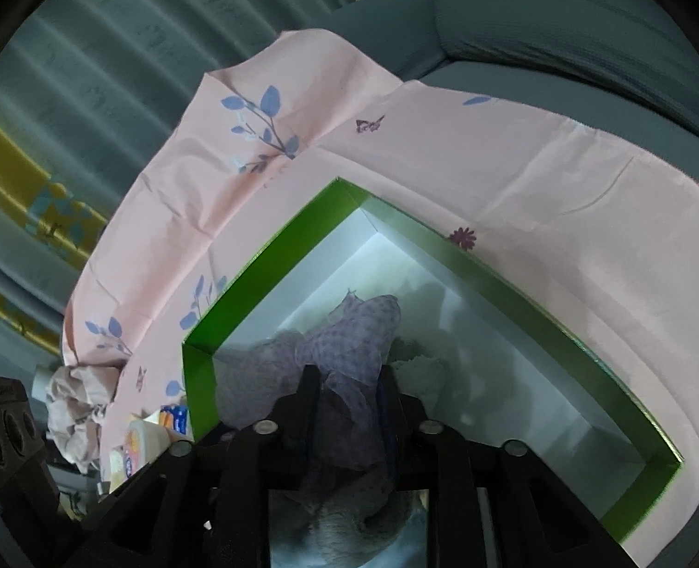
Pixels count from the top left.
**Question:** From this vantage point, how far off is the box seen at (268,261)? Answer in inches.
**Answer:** 8.7 in

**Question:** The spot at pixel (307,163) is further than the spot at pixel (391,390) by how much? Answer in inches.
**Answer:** 12.6 in

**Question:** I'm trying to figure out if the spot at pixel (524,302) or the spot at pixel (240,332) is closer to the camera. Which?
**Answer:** the spot at pixel (524,302)

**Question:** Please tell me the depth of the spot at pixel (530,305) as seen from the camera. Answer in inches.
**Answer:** 3.7 in

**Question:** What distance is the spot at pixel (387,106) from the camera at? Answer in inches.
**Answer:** 15.9 in

